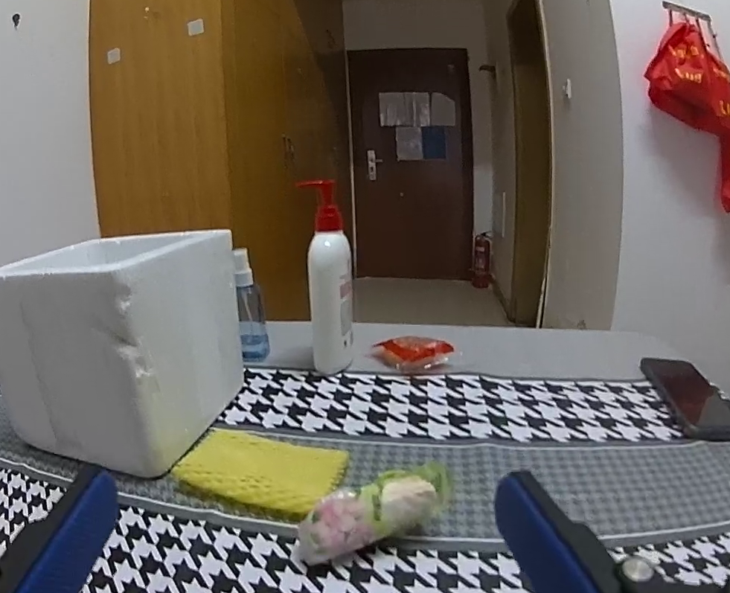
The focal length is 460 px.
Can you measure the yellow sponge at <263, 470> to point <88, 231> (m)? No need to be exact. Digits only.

1.6

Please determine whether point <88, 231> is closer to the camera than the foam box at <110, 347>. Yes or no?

no

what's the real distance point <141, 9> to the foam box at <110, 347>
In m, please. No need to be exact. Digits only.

1.7

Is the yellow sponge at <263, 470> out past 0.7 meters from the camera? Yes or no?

no

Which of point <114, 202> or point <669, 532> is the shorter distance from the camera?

point <669, 532>

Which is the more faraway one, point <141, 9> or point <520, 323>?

point <520, 323>

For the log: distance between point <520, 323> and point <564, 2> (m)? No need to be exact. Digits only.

2.0

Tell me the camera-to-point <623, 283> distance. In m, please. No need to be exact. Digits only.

1.3

